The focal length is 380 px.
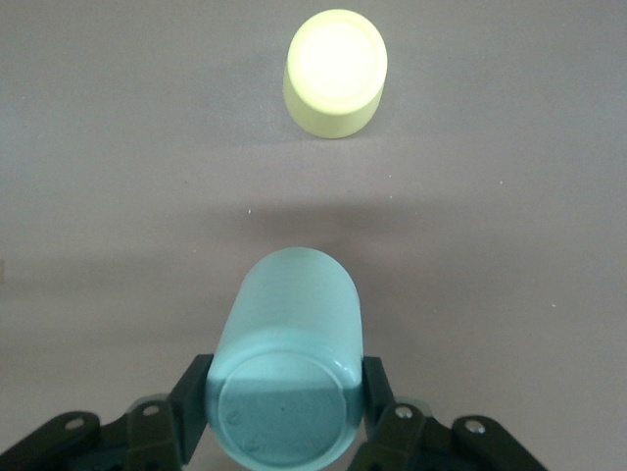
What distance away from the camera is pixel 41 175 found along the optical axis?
1.012 ft

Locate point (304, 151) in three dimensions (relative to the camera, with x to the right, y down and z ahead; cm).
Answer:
(-0.9, -6.8, 30.2)

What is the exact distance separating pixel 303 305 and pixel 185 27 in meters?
0.249

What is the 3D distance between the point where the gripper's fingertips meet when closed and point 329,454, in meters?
0.039

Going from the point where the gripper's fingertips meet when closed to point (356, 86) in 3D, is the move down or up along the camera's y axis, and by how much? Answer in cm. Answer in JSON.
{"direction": "up", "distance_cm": 14.5}

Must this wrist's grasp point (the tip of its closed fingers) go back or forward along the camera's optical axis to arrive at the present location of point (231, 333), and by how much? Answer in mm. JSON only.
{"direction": "back", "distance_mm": 24}

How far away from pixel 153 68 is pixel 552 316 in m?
0.386

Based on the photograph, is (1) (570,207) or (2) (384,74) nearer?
(2) (384,74)

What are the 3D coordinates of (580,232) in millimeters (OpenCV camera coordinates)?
(218, -4, 309)

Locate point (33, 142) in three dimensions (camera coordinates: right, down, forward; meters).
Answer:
(-0.228, -0.076, 0.303)

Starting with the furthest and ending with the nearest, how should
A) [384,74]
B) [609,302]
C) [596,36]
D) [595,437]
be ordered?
[595,437] > [609,302] > [596,36] > [384,74]

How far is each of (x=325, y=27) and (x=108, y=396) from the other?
0.357 m

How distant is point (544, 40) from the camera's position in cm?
28.2

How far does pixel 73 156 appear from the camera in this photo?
12.00 inches

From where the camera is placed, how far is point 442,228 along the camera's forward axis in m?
0.311

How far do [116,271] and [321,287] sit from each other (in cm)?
23.2

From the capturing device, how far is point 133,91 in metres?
0.295

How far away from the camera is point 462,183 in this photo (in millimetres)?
304

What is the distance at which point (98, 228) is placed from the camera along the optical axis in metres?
0.316

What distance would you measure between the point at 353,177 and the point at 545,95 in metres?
0.160

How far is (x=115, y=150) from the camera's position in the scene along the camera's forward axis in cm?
30.4

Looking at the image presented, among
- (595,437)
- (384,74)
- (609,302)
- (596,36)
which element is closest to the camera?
(384,74)

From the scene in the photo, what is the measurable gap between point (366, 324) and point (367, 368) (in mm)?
190

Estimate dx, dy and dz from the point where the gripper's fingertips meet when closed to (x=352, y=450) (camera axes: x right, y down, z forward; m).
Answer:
(0.044, 0.139, 0.186)

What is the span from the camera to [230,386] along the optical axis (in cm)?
12.8

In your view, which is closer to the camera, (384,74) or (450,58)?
(384,74)

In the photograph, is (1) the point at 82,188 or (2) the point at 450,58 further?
(1) the point at 82,188
